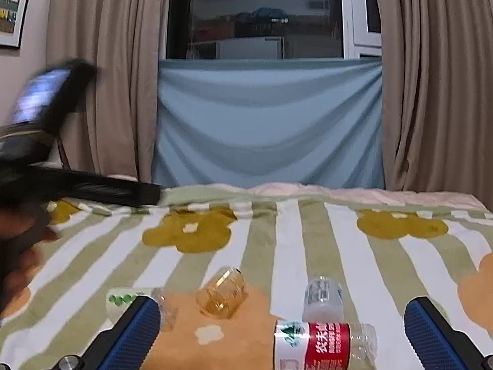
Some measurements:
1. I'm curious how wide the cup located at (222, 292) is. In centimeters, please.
Roughly 6.5 cm.
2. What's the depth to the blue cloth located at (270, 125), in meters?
Approximately 1.246 m.
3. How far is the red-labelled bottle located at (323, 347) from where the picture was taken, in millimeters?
Roughly 309 mm.
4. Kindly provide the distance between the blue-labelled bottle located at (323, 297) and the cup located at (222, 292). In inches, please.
The distance is about 6.2 in.
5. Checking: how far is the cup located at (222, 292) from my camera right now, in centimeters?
Its depth is about 44.6 cm.
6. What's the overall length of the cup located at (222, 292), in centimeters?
Around 9.4 cm long.
